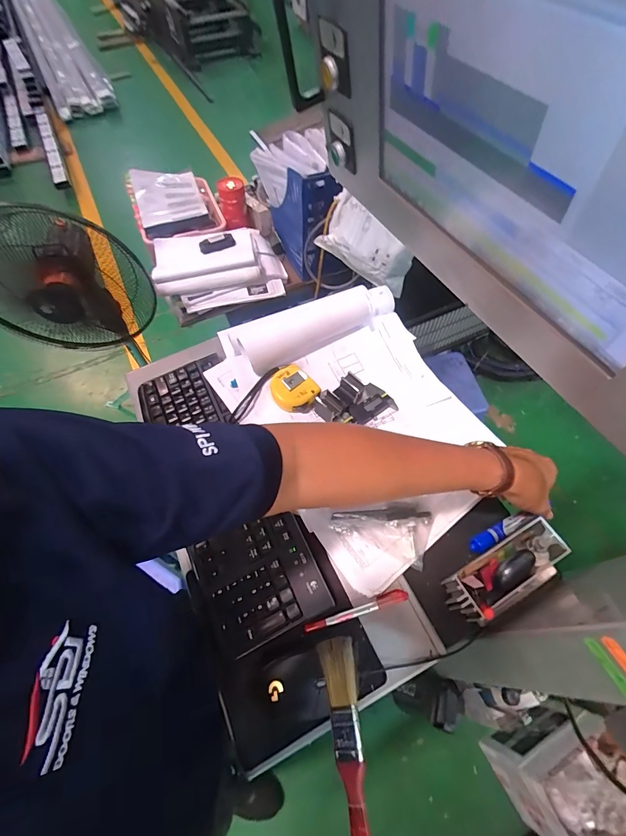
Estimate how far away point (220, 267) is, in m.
1.13
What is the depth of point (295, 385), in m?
0.55
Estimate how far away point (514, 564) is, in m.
0.44
